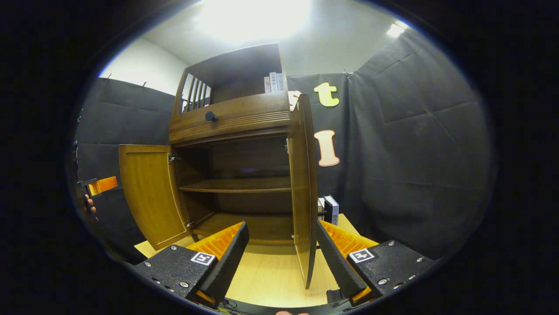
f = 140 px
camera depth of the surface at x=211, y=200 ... 76 centimetres.
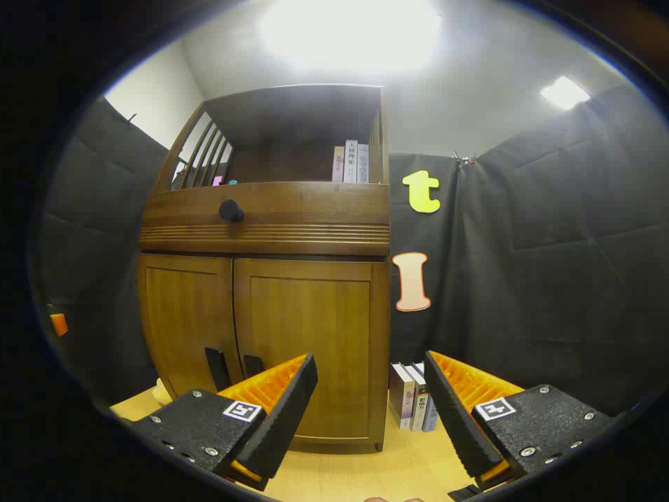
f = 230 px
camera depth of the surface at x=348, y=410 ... 33 centimetres.
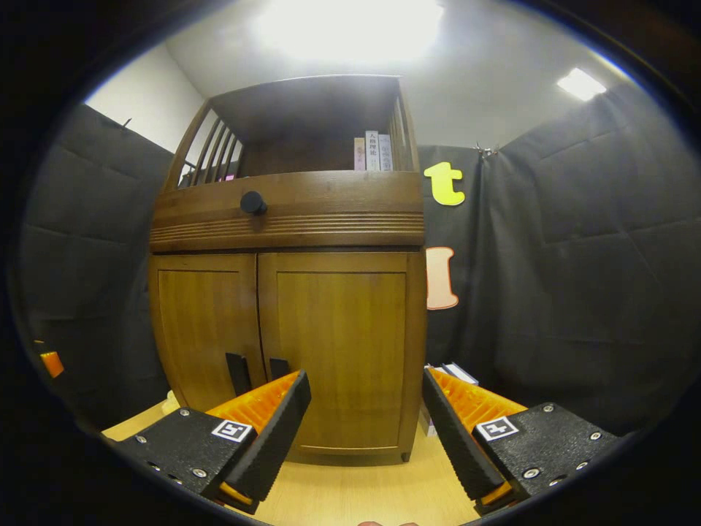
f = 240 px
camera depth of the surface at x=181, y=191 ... 38 centimetres.
